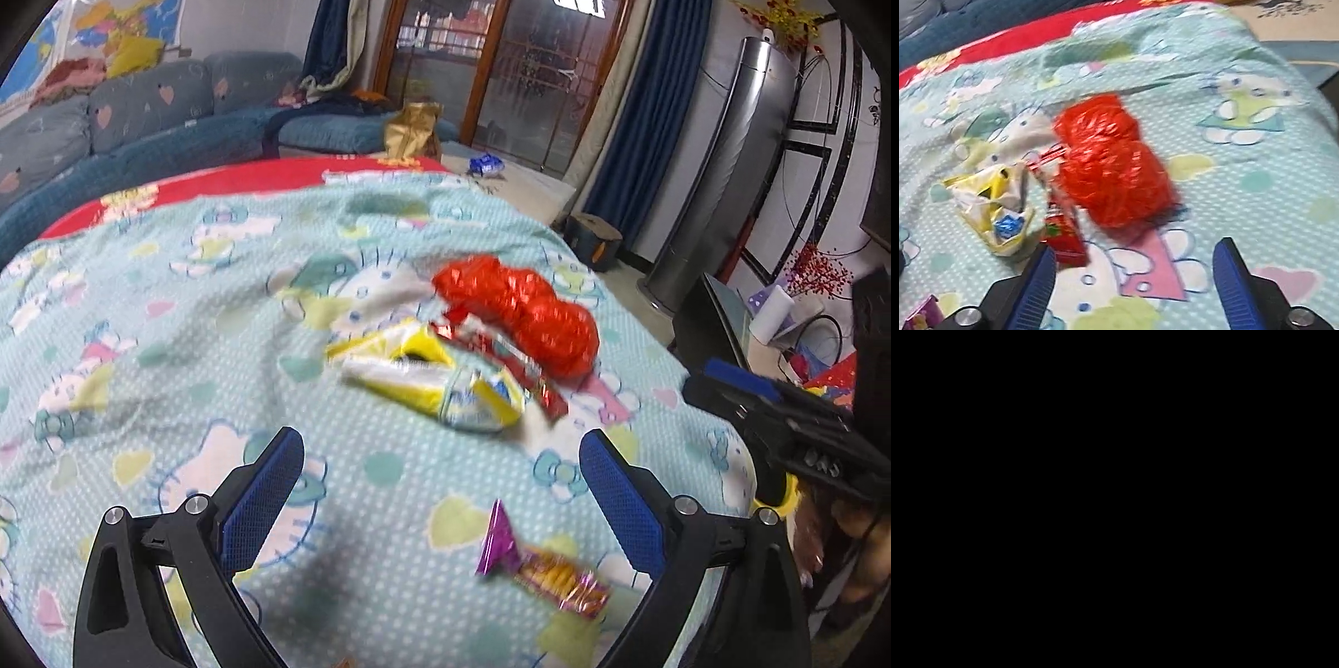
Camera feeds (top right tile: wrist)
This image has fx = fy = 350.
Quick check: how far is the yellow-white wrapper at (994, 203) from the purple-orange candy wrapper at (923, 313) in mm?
Around 93 mm.
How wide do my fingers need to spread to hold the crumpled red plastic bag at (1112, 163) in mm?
59 mm
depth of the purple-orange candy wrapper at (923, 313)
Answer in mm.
I'd estimate 168 mm.
